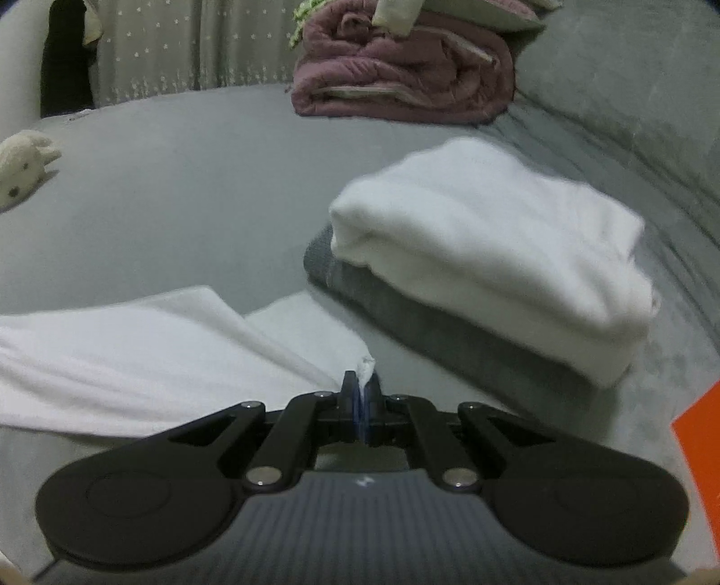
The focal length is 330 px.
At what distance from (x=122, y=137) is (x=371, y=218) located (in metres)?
0.68

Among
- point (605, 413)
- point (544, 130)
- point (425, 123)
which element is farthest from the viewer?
point (425, 123)

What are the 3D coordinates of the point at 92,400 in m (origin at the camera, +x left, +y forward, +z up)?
(0.144, 0.129, -0.054)

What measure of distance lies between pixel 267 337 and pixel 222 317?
3.2 centimetres

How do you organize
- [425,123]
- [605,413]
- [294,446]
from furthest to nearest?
[425,123], [605,413], [294,446]

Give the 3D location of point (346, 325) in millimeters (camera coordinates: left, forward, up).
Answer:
(9, 195, -16)

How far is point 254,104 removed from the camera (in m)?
0.70

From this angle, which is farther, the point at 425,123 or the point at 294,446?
the point at 425,123

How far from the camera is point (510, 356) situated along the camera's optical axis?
0.516 ft

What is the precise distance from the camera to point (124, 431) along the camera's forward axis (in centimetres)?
12.2

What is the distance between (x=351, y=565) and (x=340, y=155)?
44.9 centimetres

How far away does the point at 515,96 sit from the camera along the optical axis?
2.063 feet

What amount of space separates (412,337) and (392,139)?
0.42 m

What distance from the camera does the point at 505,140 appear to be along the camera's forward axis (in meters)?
0.61

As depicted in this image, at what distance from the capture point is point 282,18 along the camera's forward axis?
57.82 inches

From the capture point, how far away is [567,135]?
483 mm

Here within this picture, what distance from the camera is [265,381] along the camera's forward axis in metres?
0.16

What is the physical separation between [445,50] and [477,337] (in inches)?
27.56

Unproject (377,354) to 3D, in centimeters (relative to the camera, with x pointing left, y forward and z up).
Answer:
(-0.8, 18.1, -3.0)

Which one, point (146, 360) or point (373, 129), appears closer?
point (146, 360)

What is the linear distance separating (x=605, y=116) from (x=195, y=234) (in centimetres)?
61.0

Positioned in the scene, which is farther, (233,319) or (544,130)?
(544,130)

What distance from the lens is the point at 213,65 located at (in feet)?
5.11
